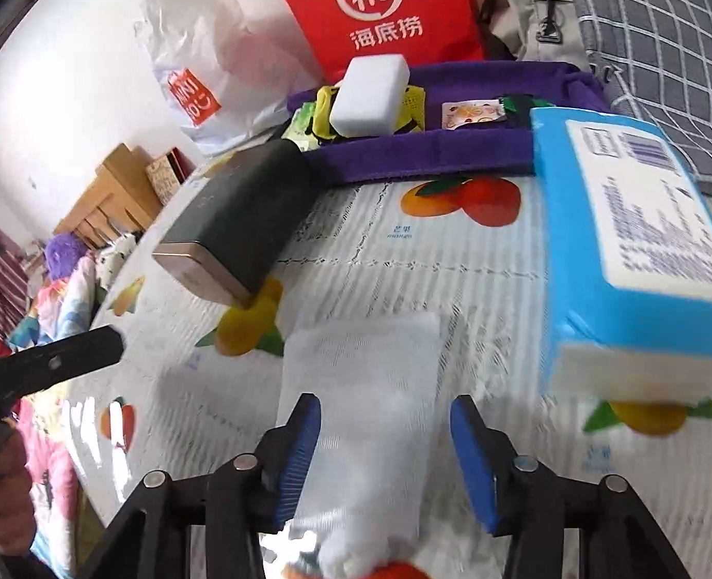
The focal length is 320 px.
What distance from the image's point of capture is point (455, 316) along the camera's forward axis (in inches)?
6.12

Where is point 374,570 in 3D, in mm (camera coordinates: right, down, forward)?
(5, 118, 96)

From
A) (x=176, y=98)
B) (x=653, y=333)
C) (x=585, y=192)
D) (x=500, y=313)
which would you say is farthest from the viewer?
(x=176, y=98)

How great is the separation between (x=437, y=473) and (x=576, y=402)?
68 mm

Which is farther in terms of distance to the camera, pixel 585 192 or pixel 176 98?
pixel 176 98

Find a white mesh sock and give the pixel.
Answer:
(362, 392)

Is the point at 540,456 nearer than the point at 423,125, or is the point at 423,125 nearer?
the point at 540,456

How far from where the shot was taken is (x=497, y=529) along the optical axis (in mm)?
53

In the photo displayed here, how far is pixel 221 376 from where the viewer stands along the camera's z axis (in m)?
0.191

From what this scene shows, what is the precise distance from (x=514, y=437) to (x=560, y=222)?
3.48 inches

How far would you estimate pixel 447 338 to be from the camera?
0.149 metres

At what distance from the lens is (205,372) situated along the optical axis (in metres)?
0.199

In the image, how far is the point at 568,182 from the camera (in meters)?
0.105

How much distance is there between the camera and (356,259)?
206 mm

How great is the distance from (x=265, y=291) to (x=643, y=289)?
0.218 meters

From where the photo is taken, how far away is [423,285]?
0.571ft

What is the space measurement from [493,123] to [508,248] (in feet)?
0.486

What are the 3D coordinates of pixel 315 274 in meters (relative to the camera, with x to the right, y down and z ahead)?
(-0.027, -0.010, 0.212)

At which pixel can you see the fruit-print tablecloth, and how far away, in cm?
(431, 257), 18.4 cm
